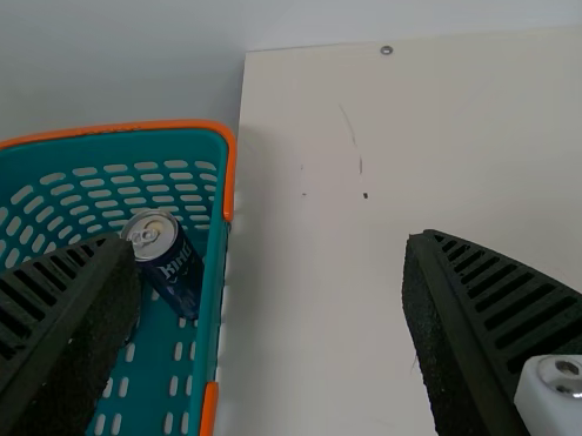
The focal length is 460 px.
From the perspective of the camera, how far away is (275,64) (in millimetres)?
538

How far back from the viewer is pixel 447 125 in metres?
0.462

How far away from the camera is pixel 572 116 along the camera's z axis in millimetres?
450

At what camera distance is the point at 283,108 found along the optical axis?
1.639 ft

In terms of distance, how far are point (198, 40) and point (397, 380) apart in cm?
43.3

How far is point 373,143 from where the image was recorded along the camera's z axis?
460 mm

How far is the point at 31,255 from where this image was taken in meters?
0.496

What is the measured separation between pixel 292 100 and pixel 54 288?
1.432 ft

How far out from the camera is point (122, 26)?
52.8 centimetres

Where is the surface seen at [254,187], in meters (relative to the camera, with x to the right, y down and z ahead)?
(-0.035, -0.030, 0.449)

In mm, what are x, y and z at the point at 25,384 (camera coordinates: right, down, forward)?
(-42, 26, 73)

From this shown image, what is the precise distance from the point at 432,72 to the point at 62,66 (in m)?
0.453

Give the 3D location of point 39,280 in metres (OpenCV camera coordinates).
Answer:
(-0.052, 0.013, 0.096)

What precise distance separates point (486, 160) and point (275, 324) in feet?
0.827

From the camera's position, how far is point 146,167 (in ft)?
1.609

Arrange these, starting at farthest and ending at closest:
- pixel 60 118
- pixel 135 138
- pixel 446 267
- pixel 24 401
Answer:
pixel 60 118
pixel 135 138
pixel 446 267
pixel 24 401

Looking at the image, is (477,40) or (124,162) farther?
(477,40)

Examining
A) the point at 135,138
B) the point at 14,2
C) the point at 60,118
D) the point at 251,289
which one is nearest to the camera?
the point at 251,289

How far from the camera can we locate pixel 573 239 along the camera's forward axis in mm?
383

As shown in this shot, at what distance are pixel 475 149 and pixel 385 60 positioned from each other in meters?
0.157

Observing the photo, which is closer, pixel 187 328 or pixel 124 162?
pixel 124 162

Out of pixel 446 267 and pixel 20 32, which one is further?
pixel 20 32
